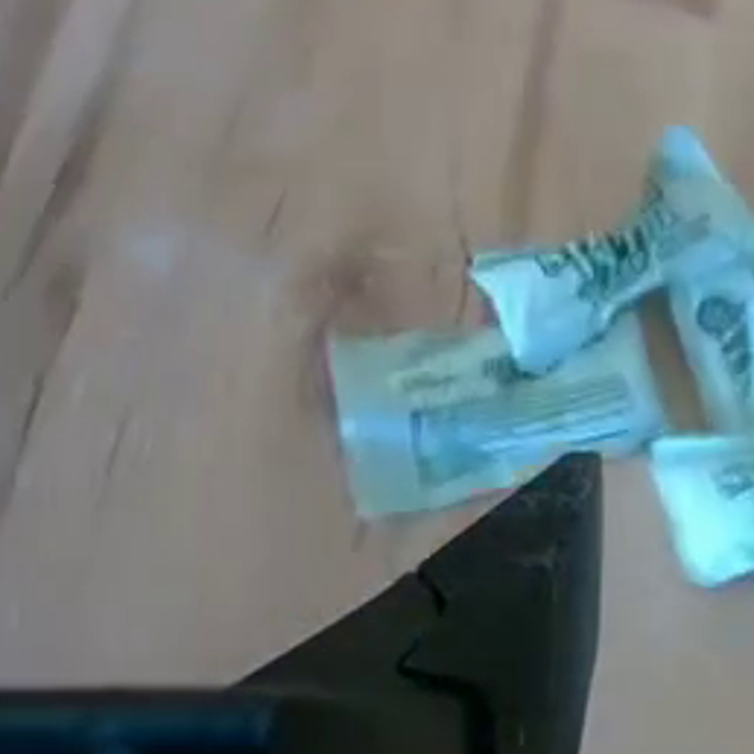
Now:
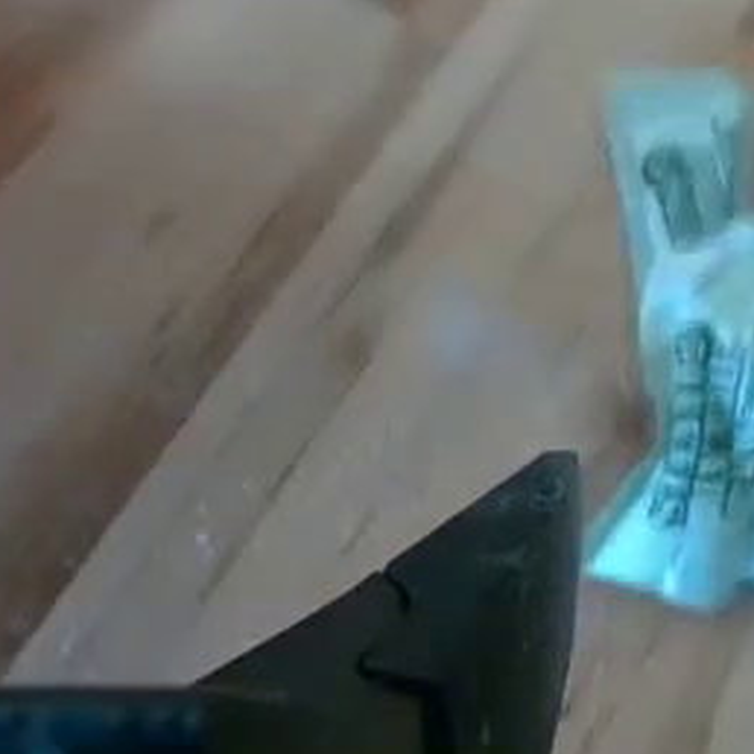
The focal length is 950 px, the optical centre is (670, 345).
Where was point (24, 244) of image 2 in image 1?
out of view
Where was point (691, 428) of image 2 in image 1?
moved
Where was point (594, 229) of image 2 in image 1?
[264, 126]
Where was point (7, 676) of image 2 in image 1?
out of view
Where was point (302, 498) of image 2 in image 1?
[55, 425]
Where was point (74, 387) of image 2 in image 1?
out of view
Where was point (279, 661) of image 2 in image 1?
on the gripper
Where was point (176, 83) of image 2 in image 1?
out of view
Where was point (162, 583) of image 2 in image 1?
out of view
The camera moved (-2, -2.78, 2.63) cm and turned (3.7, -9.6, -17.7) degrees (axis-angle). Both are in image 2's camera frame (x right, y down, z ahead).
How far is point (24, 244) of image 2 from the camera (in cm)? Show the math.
Match in image 1: out of view, so can't triangulate
Depth ≈ 14.8 cm
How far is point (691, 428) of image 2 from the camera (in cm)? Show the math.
Match in image 1: it moved, so can't triangulate
Depth ≈ 15.8 cm
